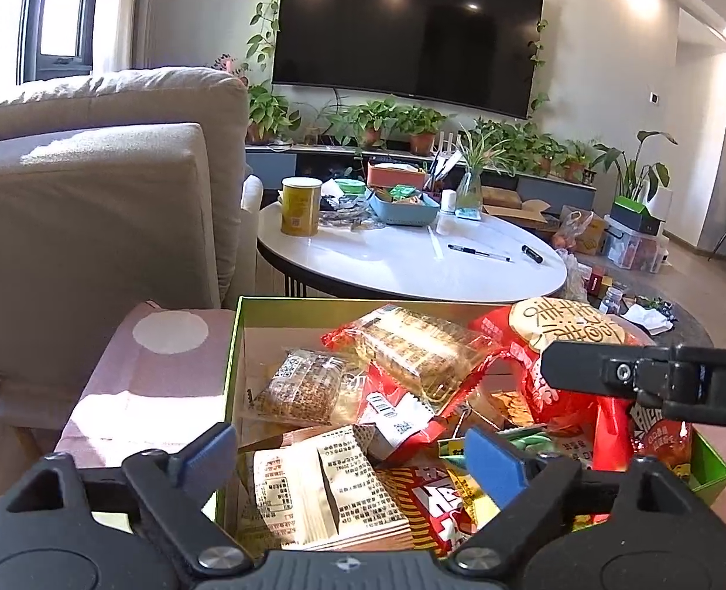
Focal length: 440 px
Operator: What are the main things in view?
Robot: A box of packaged snacks, a sofa, a round table, pens, a yellow can, potted plants and a television
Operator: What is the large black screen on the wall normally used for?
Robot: It is normally used for watching shows and films.
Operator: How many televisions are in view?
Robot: One television
Operator: How far away from the viewer does the round white table @ <407, 270> sit? Measure in inches.
Robot: 31.3 in
Operator: Estimate depth: the spot @ <314, 493>. Measure in inches.
Robot: 6.3 in
Operator: What is the distance between the camera and the yellow can @ <300, 206>? Measure in inches.
Robot: 34.7 in
